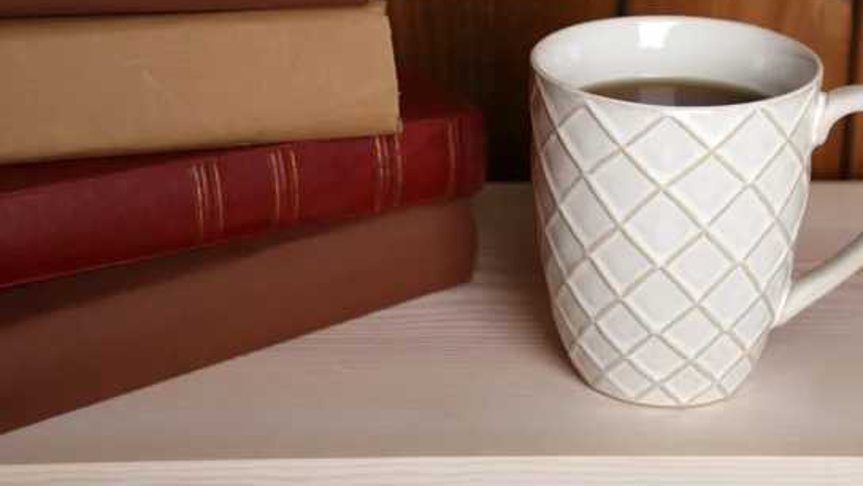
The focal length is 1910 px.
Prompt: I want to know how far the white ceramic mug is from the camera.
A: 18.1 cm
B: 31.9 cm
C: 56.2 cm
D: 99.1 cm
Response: C

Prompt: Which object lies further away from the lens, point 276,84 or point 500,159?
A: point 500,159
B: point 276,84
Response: A

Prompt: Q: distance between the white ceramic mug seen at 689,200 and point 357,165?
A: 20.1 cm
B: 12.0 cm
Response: B

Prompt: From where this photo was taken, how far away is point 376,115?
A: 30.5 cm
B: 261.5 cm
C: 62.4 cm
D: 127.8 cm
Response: C

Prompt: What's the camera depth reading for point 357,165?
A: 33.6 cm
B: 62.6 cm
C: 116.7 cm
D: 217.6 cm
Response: B

